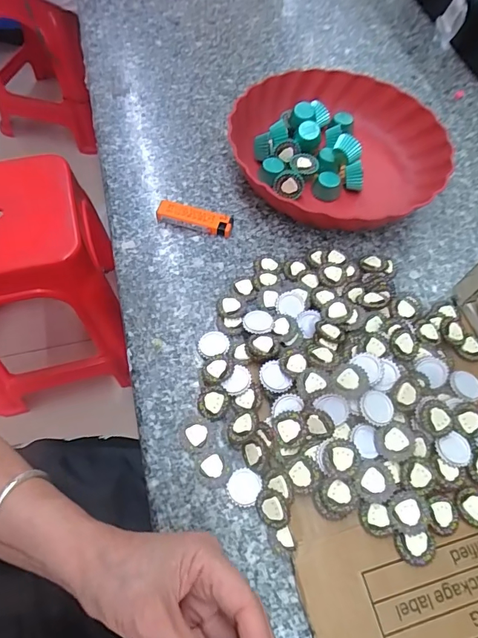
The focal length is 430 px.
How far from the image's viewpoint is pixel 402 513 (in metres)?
0.307

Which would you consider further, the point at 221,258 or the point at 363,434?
the point at 221,258

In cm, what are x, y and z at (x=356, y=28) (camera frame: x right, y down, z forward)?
(18.4, -45.8, 67.3)

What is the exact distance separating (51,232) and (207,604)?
67.6 cm

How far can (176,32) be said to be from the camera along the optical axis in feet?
2.106

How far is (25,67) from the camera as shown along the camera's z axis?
5.334 ft

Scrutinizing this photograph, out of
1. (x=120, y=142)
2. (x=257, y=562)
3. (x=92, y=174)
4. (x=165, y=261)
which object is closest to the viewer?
(x=257, y=562)

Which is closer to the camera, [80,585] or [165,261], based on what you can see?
[80,585]

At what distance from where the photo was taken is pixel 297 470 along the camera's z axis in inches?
12.34

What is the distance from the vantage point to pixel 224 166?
50.8cm

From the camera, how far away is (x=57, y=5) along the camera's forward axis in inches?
44.35

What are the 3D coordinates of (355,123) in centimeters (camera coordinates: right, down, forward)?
(14.5, -24.3, 53.1)

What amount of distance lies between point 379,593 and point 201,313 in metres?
0.260

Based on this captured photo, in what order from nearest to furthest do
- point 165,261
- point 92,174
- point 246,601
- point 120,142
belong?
point 246,601
point 165,261
point 120,142
point 92,174

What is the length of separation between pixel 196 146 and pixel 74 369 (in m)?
0.652

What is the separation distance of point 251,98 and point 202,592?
1.613 feet

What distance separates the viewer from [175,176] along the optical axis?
49.5 centimetres

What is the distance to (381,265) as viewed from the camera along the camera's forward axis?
1.398 feet

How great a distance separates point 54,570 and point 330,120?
0.534 m

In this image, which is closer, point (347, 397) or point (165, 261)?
point (347, 397)

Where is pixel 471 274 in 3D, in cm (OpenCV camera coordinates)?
(21.5, -4.1, 39.5)

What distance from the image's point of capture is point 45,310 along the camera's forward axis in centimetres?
123.2

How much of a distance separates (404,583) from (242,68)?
630mm
